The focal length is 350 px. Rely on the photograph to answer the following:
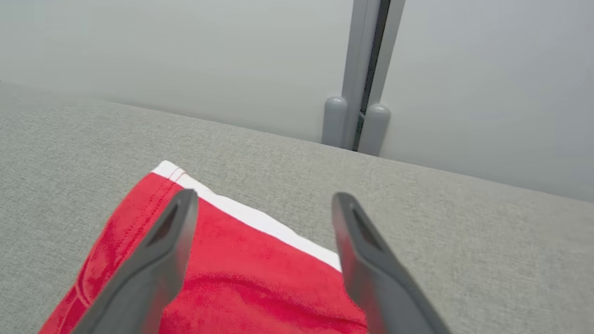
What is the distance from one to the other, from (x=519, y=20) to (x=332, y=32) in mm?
231

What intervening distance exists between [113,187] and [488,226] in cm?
30.4

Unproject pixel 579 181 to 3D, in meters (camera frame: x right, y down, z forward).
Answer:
(0.432, 0.023, 0.550)

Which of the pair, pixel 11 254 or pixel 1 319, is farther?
pixel 11 254

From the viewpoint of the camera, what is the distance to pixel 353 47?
1.711ft

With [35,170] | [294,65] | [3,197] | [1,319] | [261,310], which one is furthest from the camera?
[294,65]

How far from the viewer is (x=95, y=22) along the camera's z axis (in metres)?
0.631

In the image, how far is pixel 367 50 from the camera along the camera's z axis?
527mm

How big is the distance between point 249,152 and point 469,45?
336 mm

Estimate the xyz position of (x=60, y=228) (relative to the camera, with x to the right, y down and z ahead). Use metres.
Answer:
(-0.183, 0.047, 0.248)

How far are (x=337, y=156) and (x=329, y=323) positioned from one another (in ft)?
0.617

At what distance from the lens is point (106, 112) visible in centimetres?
38.4

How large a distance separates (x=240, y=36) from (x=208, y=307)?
487 mm

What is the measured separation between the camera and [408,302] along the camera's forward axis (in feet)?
0.234

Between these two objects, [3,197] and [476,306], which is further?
[3,197]

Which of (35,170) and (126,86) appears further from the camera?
(126,86)

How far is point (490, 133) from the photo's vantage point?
0.547 meters

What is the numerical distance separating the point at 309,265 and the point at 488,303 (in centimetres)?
12.7

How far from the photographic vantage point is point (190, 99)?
694 mm

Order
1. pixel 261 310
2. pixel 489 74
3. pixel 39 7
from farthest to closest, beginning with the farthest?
pixel 39 7
pixel 489 74
pixel 261 310

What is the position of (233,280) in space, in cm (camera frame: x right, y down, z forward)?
(-3.3, 5.8, 17.2)

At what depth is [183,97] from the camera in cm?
69.4

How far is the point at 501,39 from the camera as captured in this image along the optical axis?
1.489 ft
